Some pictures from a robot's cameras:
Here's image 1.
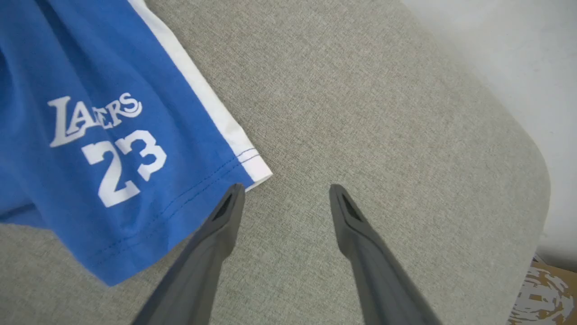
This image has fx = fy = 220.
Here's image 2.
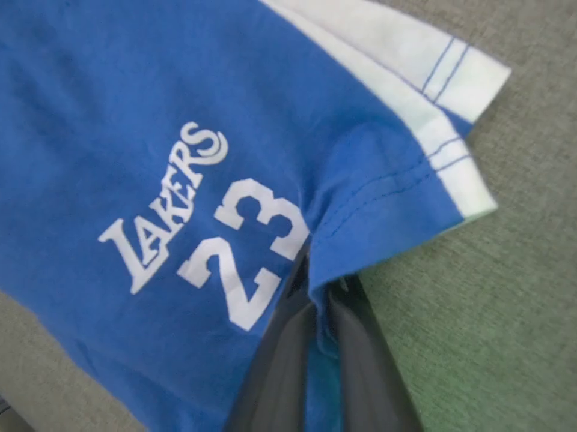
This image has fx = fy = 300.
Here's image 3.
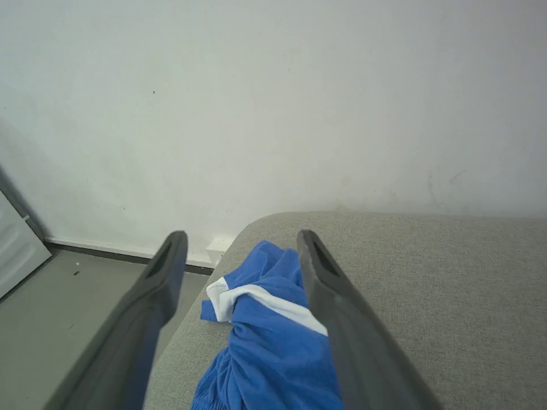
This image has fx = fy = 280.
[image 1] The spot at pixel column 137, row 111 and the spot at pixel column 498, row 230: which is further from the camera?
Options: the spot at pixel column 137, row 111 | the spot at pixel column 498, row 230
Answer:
the spot at pixel column 498, row 230
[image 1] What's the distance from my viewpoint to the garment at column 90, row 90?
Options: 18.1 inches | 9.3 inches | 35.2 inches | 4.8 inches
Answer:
4.8 inches
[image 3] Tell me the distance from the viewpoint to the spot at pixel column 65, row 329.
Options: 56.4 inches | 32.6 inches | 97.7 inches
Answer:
32.6 inches
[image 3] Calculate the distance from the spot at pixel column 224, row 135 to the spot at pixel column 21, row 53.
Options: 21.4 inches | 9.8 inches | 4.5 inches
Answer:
21.4 inches
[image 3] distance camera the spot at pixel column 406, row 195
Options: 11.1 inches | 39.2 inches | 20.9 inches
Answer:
20.9 inches
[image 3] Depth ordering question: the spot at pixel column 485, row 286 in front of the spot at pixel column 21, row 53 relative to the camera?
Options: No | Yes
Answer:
Yes
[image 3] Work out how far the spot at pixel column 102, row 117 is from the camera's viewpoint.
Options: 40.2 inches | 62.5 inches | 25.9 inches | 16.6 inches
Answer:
25.9 inches
